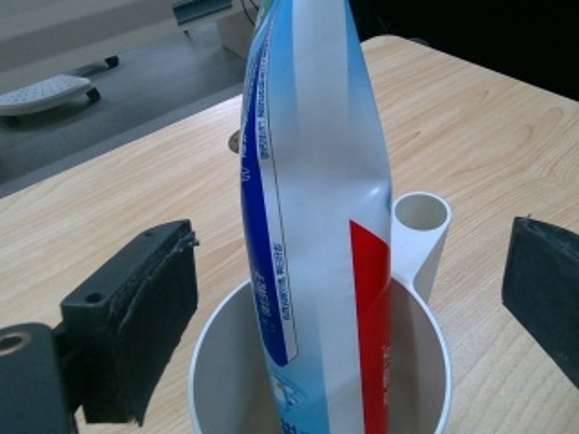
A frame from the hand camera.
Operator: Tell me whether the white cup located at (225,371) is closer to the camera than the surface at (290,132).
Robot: no
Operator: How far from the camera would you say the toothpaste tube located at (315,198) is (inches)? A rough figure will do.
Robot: The depth is 4 in.
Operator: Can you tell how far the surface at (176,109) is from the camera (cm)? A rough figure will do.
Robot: Close to 162 cm.
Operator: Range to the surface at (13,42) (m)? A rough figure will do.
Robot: The surface at (13,42) sits about 1.13 m away.
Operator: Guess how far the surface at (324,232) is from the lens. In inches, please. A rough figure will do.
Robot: The surface at (324,232) sits about 4 in away.
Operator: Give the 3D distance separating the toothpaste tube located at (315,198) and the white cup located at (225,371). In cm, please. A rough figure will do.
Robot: Roughly 7 cm in a straight line.
